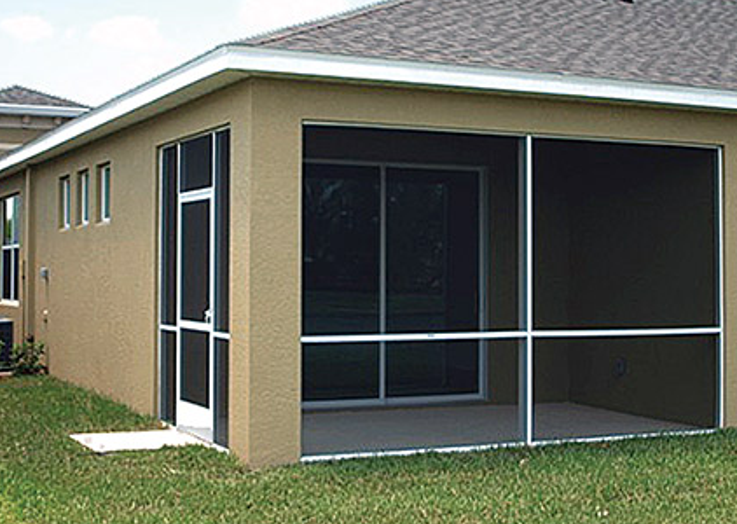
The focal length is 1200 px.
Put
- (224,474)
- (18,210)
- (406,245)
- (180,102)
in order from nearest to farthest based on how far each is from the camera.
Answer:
(224,474) → (180,102) → (406,245) → (18,210)

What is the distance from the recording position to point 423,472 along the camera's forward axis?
316 inches

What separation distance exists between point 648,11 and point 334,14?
12.6 feet

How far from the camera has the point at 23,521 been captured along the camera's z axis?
6644mm

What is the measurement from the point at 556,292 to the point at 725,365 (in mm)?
2961

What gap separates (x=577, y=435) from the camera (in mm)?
9976

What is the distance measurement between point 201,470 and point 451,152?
531 cm

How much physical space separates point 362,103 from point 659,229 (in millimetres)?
3879

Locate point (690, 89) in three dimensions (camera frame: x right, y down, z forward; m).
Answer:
(2.59, -1.38, 9.51)

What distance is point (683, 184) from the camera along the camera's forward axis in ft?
35.1

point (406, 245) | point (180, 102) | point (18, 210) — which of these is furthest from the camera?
point (18, 210)

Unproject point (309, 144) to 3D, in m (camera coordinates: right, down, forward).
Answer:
(-0.58, -1.17, 11.88)

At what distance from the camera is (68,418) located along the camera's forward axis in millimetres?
10848

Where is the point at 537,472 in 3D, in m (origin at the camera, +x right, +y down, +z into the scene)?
(1.13, 1.41, 8.01)

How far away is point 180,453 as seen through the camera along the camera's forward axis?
8.83 metres

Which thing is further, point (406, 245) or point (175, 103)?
point (406, 245)

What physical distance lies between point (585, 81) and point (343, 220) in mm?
3693

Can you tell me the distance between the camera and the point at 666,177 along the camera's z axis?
10960mm

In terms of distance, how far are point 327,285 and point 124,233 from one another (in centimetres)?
203

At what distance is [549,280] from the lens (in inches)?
499

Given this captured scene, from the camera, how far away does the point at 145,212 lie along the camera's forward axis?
11.0 metres

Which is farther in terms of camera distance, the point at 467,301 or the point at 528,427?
the point at 467,301

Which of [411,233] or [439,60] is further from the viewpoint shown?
[411,233]
